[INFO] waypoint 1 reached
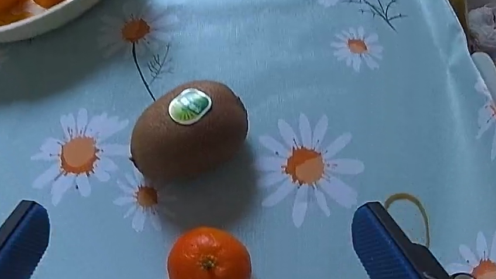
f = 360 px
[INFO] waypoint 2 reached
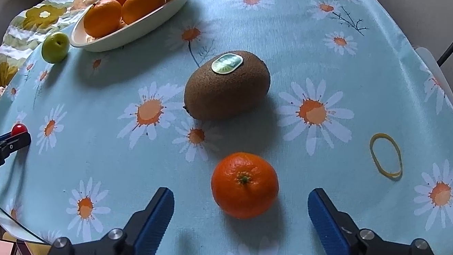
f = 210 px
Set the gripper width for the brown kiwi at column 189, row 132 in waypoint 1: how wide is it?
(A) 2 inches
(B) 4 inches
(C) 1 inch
A

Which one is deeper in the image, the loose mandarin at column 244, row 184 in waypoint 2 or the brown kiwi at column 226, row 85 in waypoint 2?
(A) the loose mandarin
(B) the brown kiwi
B

